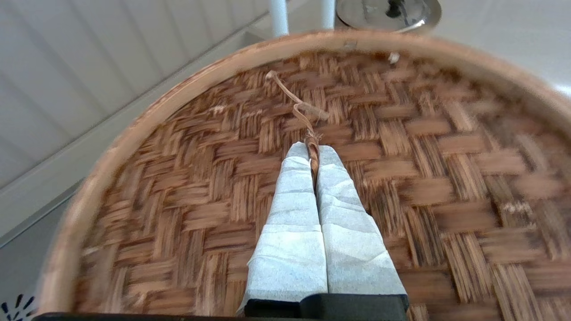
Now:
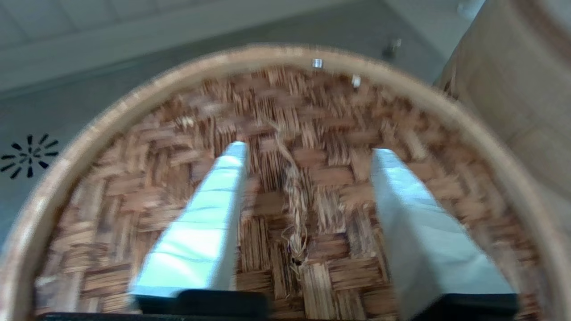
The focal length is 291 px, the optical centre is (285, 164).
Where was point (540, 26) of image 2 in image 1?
out of view
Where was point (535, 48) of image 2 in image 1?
out of view
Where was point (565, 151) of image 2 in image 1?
out of view
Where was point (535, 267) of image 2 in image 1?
out of view
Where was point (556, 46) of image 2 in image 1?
out of view
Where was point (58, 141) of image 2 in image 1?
out of view
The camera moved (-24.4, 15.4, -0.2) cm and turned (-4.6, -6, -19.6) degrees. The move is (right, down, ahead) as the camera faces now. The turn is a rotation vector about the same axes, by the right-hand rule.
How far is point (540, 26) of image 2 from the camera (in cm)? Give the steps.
Same point in image 1: out of view, so can't triangulate
Depth ≈ 17.3 cm
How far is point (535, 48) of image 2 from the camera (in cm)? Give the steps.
Same point in image 1: out of view, so can't triangulate
Depth ≈ 17.6 cm
